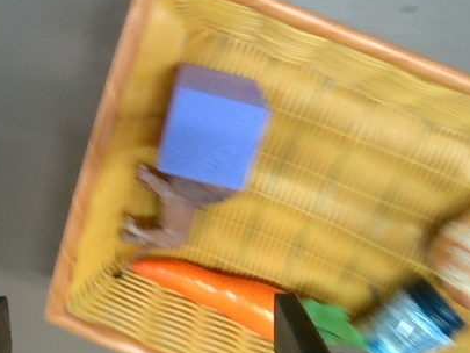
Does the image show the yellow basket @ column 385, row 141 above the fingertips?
Yes.
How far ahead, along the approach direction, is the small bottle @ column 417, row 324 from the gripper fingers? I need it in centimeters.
The small bottle @ column 417, row 324 is 17.1 centimeters ahead.
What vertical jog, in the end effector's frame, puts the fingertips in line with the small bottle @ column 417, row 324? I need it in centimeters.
Move the gripper 10.7 centimeters down.
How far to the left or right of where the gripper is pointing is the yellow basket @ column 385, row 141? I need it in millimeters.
It's 177 millimeters right.
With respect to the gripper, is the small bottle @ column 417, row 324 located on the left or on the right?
Right, as far as I can tell.
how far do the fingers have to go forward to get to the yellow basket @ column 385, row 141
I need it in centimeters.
The yellow basket @ column 385, row 141 is 18.6 centimeters ahead.
